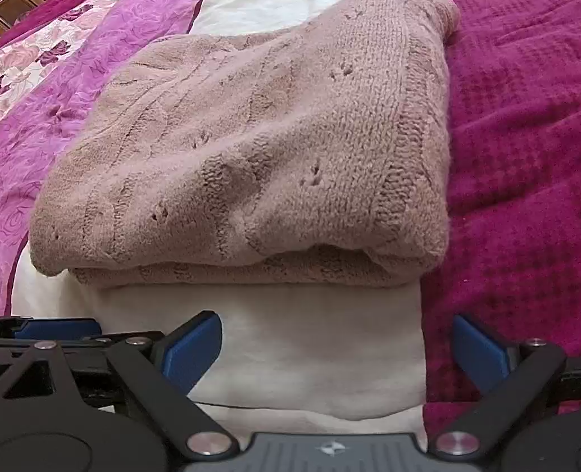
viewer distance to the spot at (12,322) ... 18 cm.
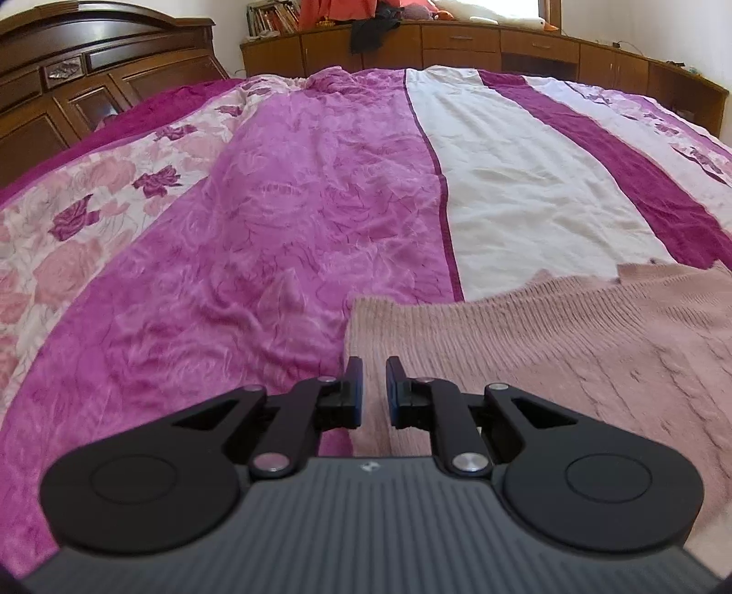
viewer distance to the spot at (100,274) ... 31 cm.
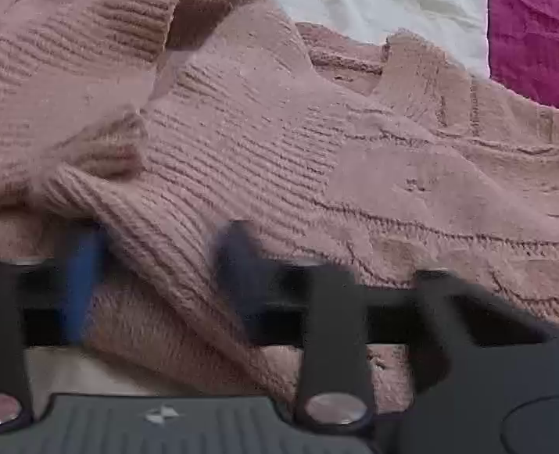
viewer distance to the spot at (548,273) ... 17 cm.
